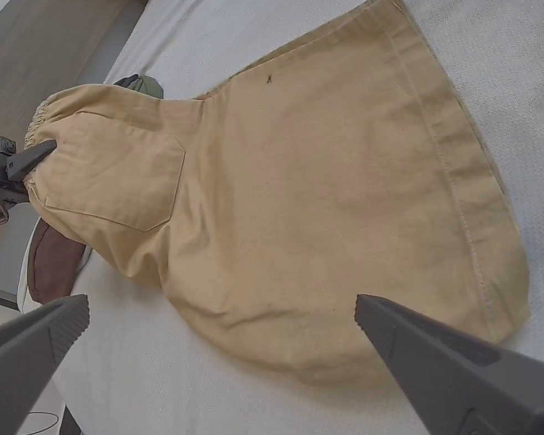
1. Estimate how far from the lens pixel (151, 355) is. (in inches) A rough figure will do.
roughly 10 in
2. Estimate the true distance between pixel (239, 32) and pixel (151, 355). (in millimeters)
roughly 405 mm
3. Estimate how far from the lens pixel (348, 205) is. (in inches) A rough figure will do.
roughly 7 in
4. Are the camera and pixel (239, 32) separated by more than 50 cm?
no
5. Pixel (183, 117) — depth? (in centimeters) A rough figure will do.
roughly 31 cm
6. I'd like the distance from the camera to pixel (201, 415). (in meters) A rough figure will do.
roughly 0.19 m
